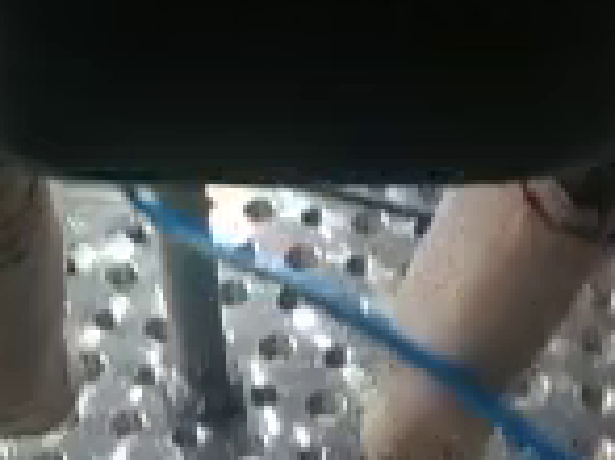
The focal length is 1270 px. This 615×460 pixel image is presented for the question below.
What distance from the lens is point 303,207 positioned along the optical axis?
1.071ft

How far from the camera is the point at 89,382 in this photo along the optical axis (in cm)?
29.1

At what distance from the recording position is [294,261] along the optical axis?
1.031 feet

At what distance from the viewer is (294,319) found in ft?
0.991

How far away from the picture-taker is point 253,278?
0.310m

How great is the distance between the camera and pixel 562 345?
0.971ft

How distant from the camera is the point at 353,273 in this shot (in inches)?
12.28
